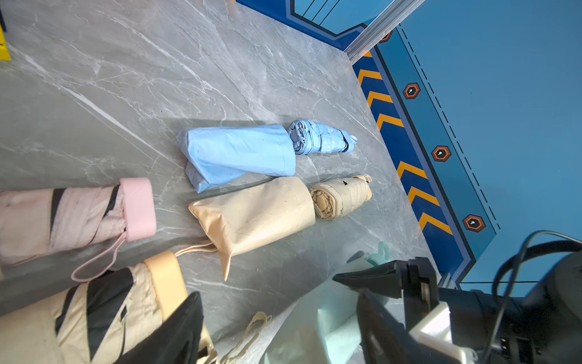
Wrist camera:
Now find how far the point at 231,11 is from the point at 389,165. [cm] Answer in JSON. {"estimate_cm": 53.6}
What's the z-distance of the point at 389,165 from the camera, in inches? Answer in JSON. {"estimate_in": 25.2}
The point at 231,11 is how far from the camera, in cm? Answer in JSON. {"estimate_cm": 40.5}
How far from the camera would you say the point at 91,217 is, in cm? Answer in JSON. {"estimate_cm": 15.7}
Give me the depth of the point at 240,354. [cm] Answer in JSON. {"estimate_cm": 20.5}
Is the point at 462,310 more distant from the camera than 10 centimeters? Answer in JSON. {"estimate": true}
